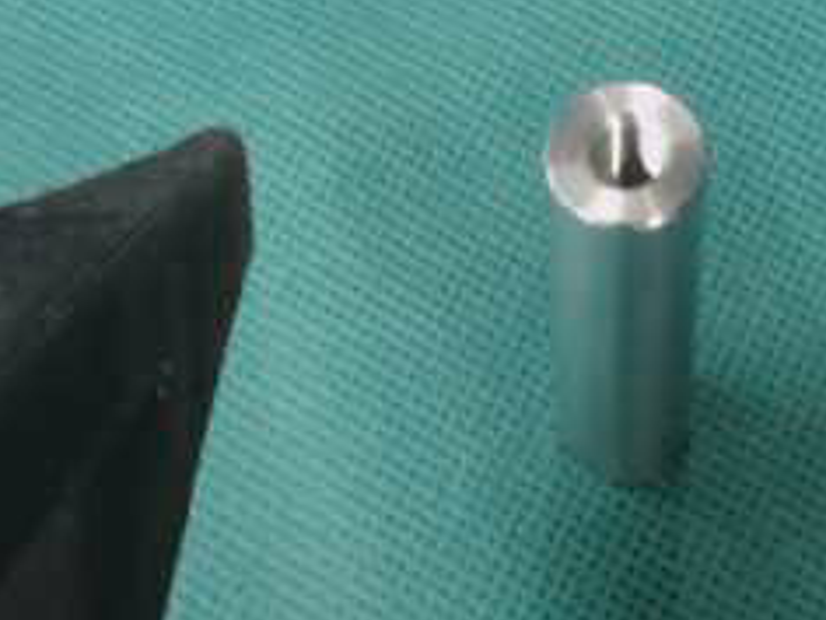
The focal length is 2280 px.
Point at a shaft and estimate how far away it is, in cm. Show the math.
Location: (621, 281)
Endpoints: (551, 283), (694, 283)
Size in pixels = 694 - 551 = 143 px
Real size ≈ 1.1 cm
Depth = focal length · real size / size in pixels = 2280 · 1.1 / 143 = 17.5 cm
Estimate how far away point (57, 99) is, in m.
0.215
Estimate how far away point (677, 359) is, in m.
0.178
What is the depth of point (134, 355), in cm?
12.9
